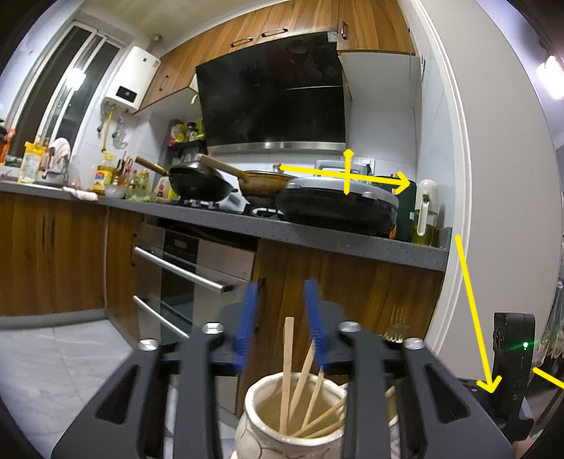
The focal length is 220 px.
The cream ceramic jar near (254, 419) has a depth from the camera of 0.10 metres.
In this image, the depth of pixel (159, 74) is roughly 1.23 metres.
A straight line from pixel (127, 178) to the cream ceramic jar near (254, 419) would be 1.68 metres long.
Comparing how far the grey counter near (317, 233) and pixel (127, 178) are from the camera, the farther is pixel (127, 178).
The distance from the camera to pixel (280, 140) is 1.09 metres.
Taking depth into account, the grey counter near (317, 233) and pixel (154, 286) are 0.66 metres apart.
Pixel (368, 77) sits 0.76 metres from the camera.
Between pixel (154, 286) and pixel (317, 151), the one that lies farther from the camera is pixel (317, 151).
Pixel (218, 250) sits 0.59 metres from the camera.
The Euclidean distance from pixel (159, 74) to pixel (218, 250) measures 1.73 metres.
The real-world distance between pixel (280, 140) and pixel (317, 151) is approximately 0.21 metres.
